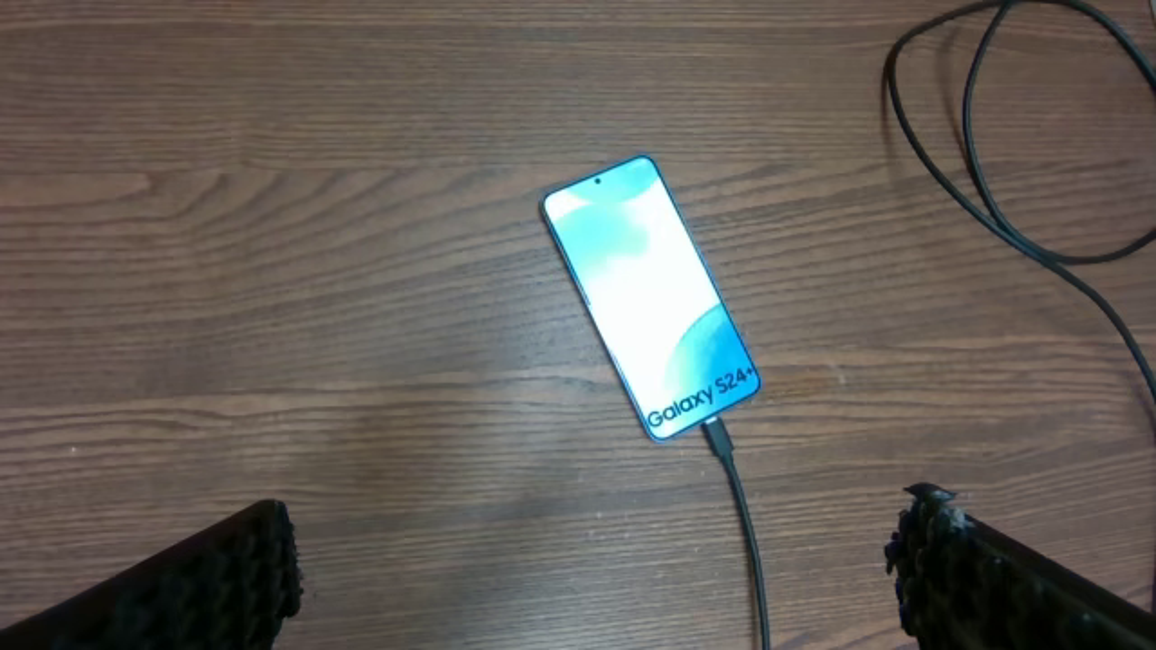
What's the camera's distance to the phone (cm)? Number only.
Answer:
34.3
Quick question, how long is the phone (cm)? Number only.
Answer:
15.6
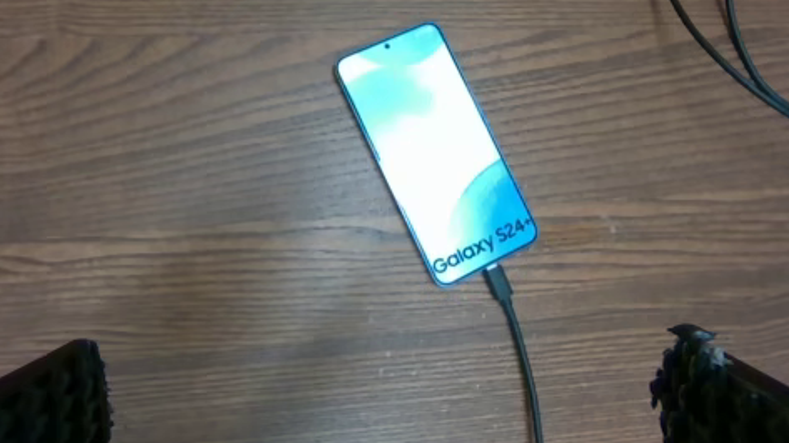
What's the camera's distance to the phone (cm)? Number only.
Answer:
34.3
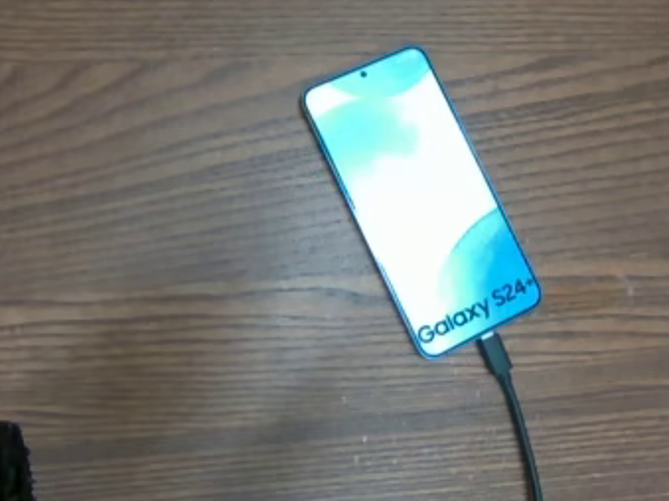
What's the camera's distance to the phone (cm)? Number only.
Answer:
34.3
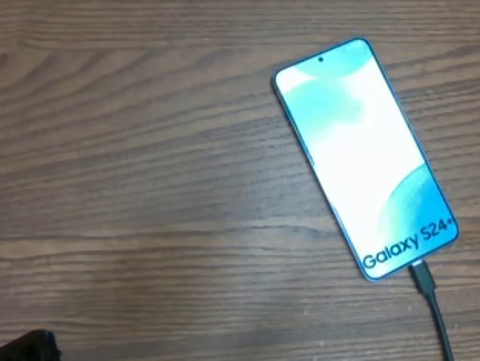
What's the camera's distance to the phone (cm)? Number only.
Answer:
34.2
